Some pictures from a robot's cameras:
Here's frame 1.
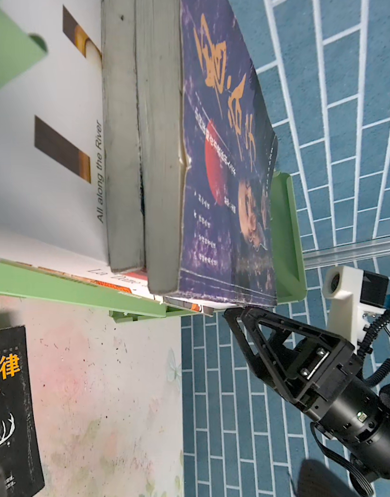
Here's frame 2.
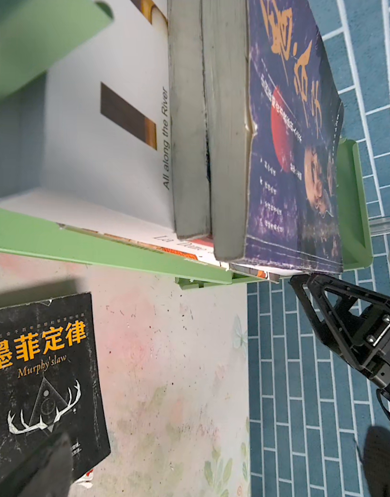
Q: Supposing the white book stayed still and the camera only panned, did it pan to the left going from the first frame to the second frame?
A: yes
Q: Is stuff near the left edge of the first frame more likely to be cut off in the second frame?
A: no
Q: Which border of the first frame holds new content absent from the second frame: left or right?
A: right
